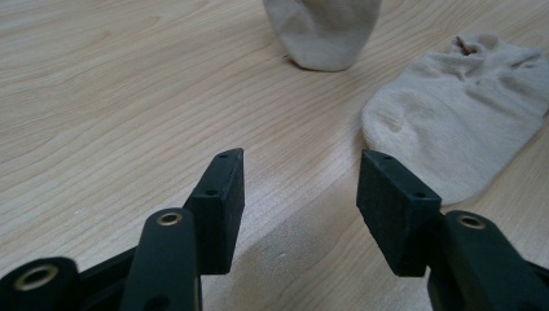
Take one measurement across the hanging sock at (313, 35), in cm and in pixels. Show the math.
Actual size ≈ 6.3 cm
Endpoints: (276, 35), (369, 35)
Size in the image = 369 - 276 = 93 px
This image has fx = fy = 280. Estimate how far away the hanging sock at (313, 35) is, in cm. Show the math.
Depth = focal length · actual size / size in the image = 280 · 6.3 / 93 = 19.0 cm
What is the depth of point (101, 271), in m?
0.06
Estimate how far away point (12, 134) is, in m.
0.16
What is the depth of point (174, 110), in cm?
17.1
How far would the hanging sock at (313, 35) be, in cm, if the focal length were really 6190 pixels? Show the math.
Depth = focal length · actual size / size in the image = 6190 · 6.3 / 93 = 419.3 cm
